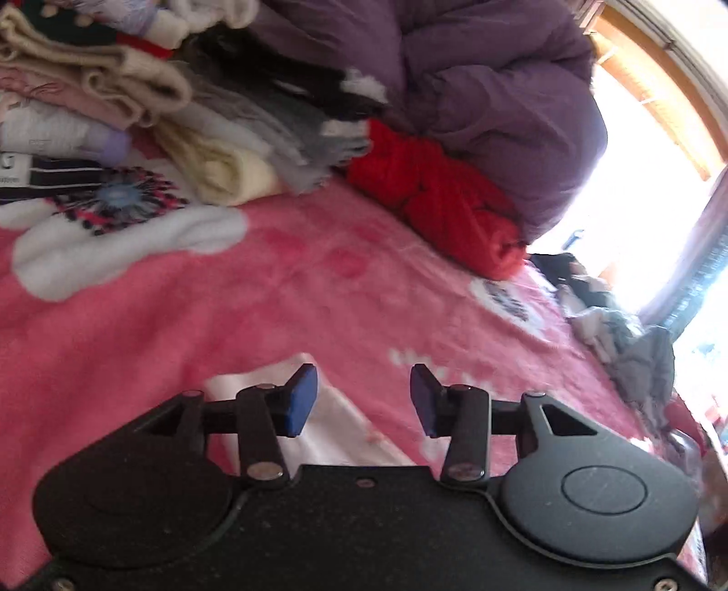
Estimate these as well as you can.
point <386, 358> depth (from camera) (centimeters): 26.2
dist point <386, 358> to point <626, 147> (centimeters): 387.4
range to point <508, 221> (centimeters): 58.3
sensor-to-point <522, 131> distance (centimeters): 47.9
